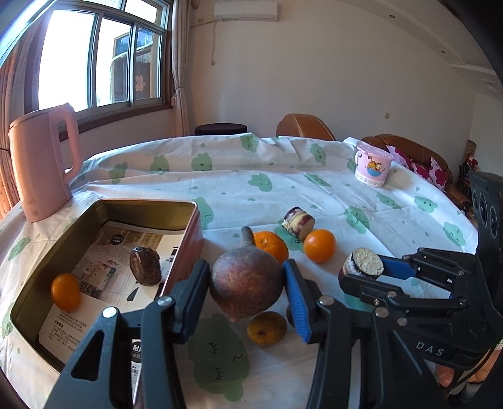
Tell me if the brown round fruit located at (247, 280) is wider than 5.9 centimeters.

no

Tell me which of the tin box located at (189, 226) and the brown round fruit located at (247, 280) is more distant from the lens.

the tin box

